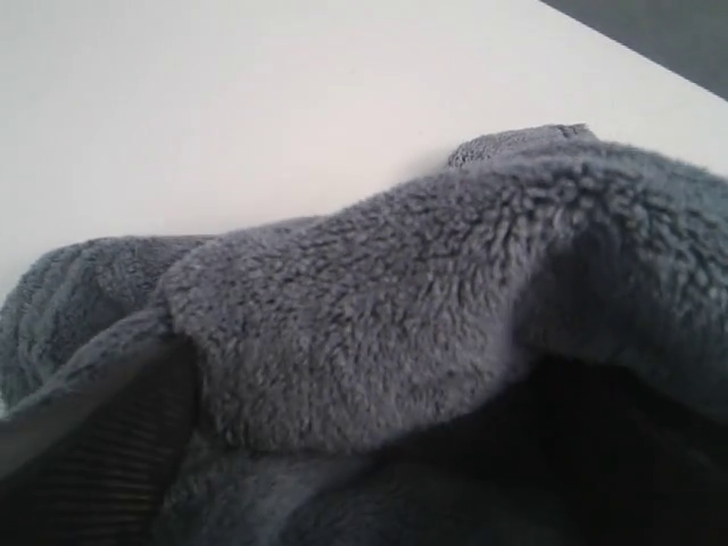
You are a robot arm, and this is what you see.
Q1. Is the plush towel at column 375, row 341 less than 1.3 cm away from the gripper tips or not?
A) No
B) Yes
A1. A

